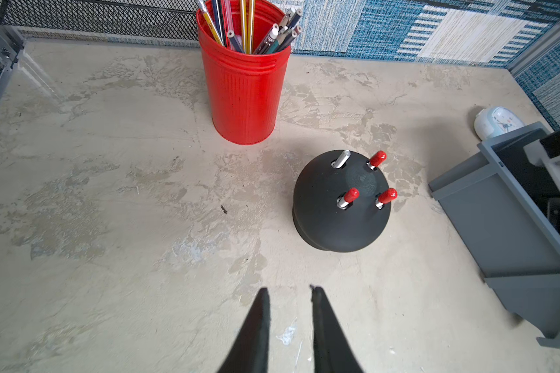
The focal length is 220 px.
Q: How far is the grey bin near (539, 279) from where the fingertips are?
A: 35.8 cm.
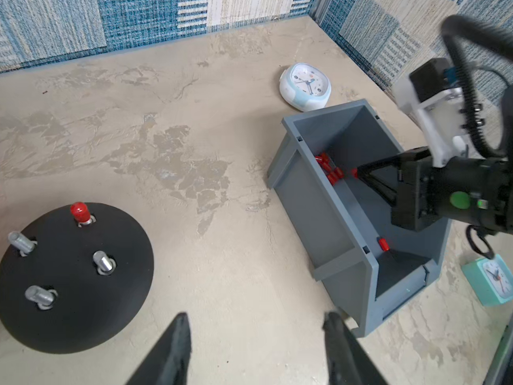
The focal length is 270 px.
Q: How far is the grey bin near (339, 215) from where the fingertips are?
A: 20.6 cm.
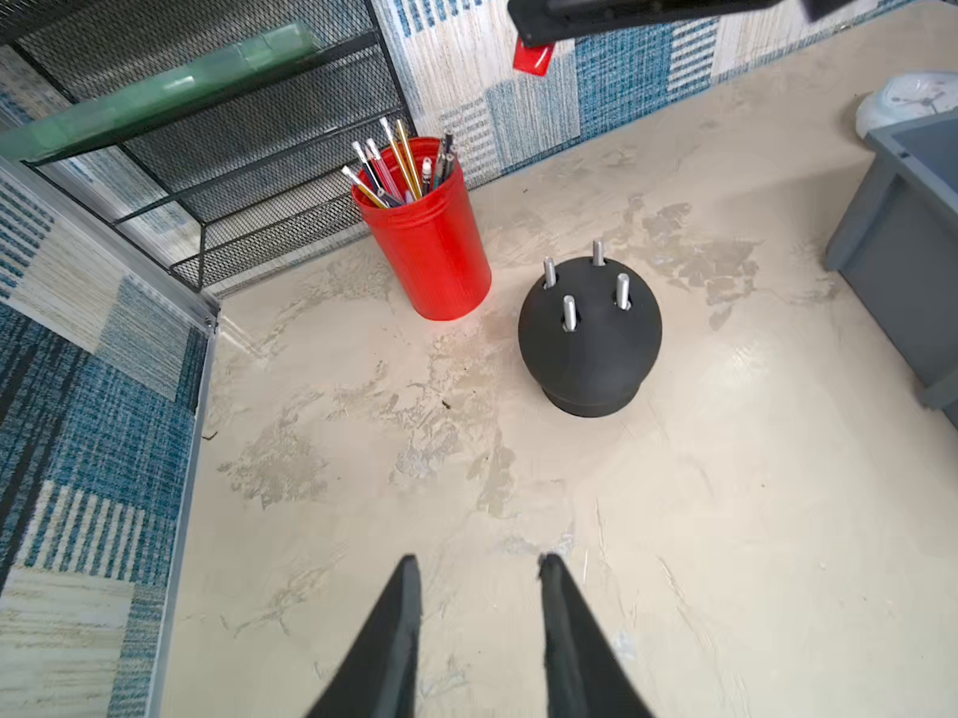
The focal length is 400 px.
Q: How far is the grey bin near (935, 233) from where the fingertips are?
A: 38.8 cm.
